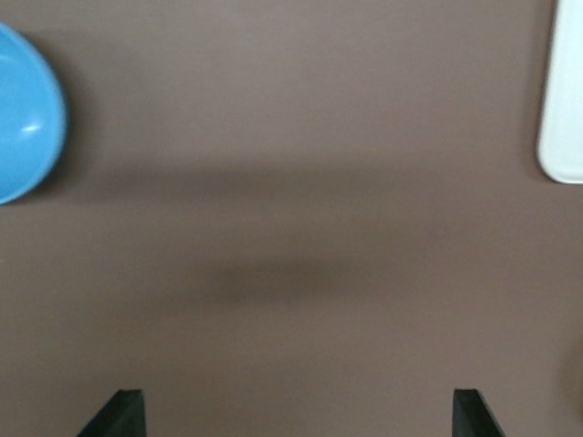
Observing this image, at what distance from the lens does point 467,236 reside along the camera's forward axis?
47.0 cm

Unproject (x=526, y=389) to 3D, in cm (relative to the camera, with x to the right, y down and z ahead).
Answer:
(23.9, 17.4, 51.6)

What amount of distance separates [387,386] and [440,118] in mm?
258

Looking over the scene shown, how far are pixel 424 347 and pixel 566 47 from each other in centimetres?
30.0

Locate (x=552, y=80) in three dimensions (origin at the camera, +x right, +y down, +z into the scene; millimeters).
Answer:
(229, -122, 437)

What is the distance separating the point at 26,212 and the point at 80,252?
52mm

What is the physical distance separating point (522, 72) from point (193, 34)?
0.914 feet

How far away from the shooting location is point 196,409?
49.1 centimetres

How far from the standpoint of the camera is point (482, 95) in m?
0.438

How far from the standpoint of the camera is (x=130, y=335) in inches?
18.41

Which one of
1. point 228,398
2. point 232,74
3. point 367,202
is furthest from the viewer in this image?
point 228,398

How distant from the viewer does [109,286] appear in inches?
17.93

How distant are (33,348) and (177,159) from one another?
20.5 cm

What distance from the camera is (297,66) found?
0.421 metres

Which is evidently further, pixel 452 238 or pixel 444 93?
pixel 452 238

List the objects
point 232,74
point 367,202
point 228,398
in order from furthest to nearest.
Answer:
point 228,398
point 367,202
point 232,74

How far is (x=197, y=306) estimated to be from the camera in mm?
466

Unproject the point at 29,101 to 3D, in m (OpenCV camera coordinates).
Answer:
(-0.196, -0.088, 0.404)

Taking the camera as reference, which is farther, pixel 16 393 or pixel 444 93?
pixel 16 393

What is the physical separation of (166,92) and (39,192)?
0.130 meters

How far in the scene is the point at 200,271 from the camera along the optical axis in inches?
18.06

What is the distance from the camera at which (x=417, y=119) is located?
0.439 meters

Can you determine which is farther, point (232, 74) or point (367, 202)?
point (367, 202)
